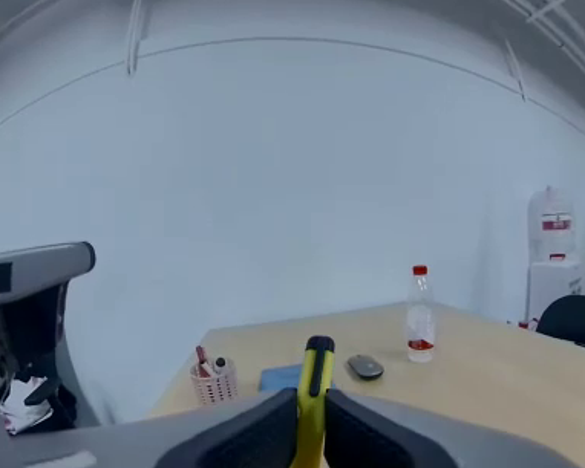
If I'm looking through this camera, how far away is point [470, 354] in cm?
About 41 cm.
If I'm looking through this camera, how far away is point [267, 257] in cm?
About 94 cm.
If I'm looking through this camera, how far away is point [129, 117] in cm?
About 93 cm.
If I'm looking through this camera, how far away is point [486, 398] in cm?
About 25 cm.
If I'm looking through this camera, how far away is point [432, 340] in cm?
About 42 cm.
